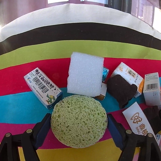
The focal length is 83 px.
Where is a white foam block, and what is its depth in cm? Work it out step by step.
Location: (85, 75)
Edge pixels: (68, 72), (102, 77)
Apparent size = sqrt((102 - 68)^2 + (77 - 72)^2) = 34 px
Real size: about 5.2 cm
Distance from the camera = focal length * real size / apparent size = 83 * 5.2 / 34 = 12.7 cm
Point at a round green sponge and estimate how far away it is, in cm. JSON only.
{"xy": [78, 121], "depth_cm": 9.5}
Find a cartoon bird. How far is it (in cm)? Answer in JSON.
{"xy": [50, 98], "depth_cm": 12.2}
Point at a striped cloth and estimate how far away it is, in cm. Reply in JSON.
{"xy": [13, 107], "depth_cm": 12.4}
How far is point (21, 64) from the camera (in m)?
0.157
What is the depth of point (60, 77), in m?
0.167
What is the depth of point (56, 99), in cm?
12.7
